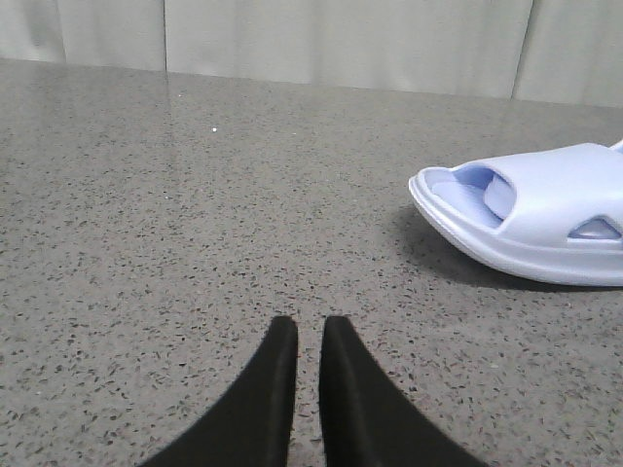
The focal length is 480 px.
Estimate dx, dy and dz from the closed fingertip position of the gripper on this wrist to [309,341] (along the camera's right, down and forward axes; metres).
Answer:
(-0.001, 0.023, 0.095)

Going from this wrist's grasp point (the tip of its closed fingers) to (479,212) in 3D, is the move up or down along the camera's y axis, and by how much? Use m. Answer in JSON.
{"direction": "up", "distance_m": 0.034}

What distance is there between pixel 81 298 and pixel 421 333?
158mm

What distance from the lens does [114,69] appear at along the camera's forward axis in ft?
1.90

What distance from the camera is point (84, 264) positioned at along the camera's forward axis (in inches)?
9.69

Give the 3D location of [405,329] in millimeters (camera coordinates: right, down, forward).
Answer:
(43, 53, 223)

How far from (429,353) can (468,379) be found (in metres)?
0.02

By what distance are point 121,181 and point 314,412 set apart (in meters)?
0.22

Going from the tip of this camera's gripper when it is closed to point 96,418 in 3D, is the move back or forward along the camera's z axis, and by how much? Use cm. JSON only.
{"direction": "forward", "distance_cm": 5.4}

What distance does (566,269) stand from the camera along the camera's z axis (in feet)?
0.82

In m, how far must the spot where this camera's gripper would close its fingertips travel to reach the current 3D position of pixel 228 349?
0.10

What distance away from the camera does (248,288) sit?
239 mm

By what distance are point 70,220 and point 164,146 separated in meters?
0.13

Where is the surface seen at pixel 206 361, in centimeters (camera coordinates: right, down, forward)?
(-4.3, 6.0, 19.6)

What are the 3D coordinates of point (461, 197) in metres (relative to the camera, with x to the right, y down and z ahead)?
(0.093, -0.010, 0.299)

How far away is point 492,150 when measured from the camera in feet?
1.46

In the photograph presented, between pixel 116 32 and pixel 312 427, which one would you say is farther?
pixel 116 32

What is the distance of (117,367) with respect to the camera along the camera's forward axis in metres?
0.19

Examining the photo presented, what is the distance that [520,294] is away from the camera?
0.835ft

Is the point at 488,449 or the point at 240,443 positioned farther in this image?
the point at 488,449

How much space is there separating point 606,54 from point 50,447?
68.4 centimetres

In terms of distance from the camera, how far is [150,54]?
0.57m

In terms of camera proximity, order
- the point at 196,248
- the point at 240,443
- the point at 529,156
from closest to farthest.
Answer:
the point at 240,443
the point at 196,248
the point at 529,156

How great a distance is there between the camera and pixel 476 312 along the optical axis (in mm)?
239

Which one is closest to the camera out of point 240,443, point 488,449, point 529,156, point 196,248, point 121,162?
point 240,443

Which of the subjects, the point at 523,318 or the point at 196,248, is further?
the point at 196,248

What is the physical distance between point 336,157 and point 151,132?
160 millimetres
